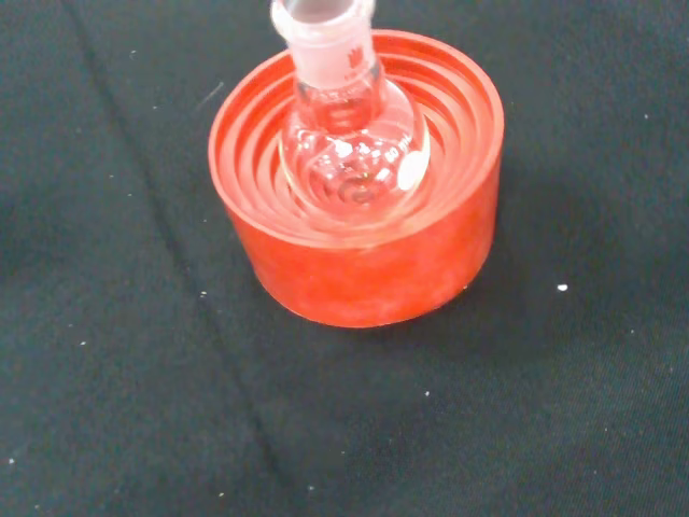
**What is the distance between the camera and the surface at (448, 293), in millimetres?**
219

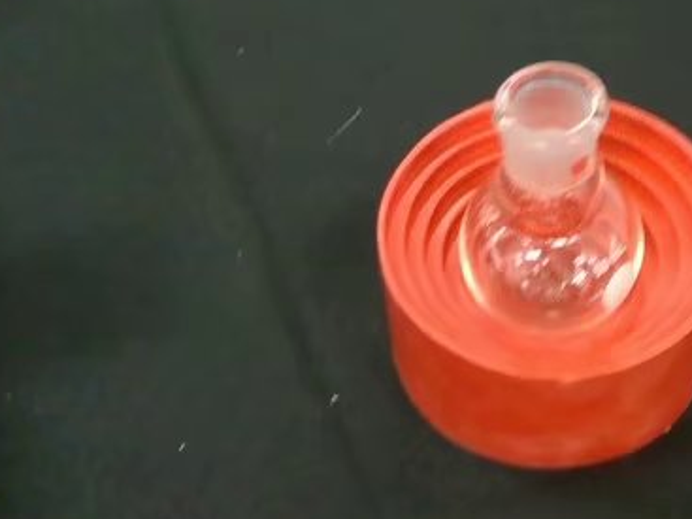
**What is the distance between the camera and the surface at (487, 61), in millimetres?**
406

